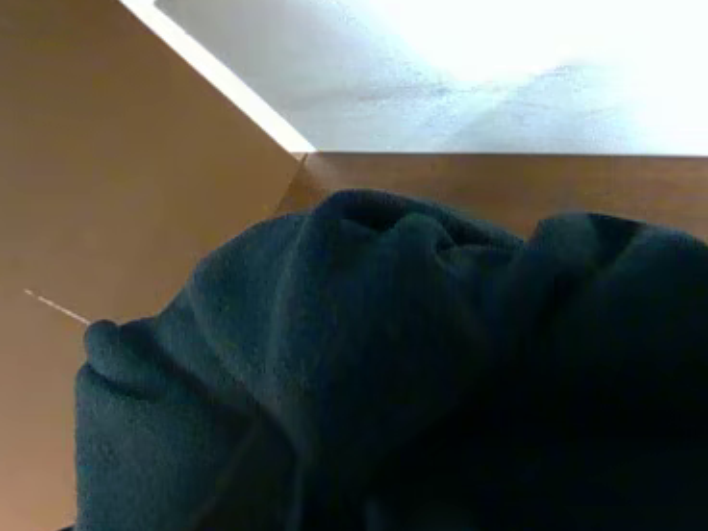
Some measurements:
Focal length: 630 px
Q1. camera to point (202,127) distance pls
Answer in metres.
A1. 0.914m

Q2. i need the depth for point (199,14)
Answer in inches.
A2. 32.2in

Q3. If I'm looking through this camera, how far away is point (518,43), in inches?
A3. 23.8in

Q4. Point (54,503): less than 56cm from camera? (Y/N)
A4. N

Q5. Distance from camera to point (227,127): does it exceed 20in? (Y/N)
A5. Y

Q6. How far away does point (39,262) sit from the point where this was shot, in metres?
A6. 0.802m

